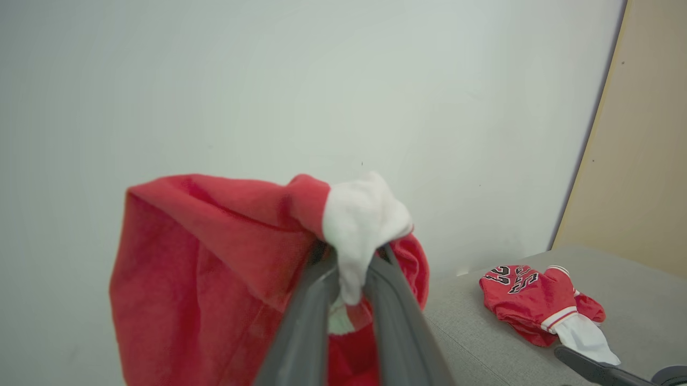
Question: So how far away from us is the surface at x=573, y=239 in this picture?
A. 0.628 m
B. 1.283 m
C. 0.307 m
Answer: B

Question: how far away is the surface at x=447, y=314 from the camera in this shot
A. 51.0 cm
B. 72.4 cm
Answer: A

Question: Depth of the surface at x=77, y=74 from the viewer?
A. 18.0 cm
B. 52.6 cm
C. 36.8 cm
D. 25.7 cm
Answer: C

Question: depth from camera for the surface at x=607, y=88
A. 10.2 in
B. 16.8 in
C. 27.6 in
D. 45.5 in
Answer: D

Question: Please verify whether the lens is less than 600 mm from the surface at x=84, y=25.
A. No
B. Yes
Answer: B

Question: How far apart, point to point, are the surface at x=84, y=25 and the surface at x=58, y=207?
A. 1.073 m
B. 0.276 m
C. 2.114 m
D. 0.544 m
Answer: B

